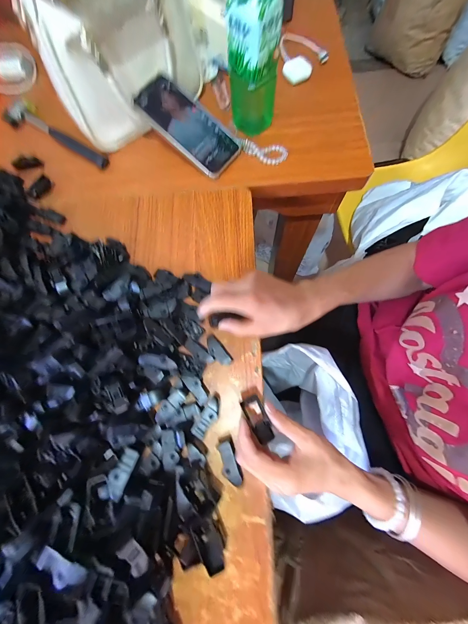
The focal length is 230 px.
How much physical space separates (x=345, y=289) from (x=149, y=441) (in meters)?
0.301

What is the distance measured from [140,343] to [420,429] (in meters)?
0.330

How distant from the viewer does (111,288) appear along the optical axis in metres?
0.317

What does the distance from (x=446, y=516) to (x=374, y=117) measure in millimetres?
1844

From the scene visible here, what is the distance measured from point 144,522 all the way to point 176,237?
1.171 ft

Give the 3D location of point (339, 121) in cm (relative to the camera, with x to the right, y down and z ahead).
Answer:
(18.2, -32.8, 40.3)

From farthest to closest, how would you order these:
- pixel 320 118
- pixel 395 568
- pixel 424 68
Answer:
pixel 424 68, pixel 320 118, pixel 395 568

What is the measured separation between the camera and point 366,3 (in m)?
1.314

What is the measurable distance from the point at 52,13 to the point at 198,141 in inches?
7.78

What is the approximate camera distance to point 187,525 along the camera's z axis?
0.255 meters

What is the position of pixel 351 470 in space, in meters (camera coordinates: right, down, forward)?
(0.119, 0.161, 0.238)

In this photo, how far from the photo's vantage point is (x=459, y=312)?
21.0 cm

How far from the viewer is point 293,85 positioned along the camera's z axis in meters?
0.429

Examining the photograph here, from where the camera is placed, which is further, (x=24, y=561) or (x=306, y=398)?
(x=306, y=398)

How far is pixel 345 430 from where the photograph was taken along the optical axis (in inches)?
12.77

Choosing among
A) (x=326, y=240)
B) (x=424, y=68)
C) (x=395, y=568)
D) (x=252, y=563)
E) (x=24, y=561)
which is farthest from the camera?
(x=424, y=68)

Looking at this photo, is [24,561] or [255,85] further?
[255,85]

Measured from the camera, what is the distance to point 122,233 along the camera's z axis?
0.373 meters

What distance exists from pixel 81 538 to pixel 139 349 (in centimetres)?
19.1

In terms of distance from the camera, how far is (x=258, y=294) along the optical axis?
25.6cm

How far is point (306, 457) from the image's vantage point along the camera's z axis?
23.0 cm

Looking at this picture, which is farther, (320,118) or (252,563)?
(320,118)

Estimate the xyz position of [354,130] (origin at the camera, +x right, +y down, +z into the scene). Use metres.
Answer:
(0.206, -0.312, 0.402)
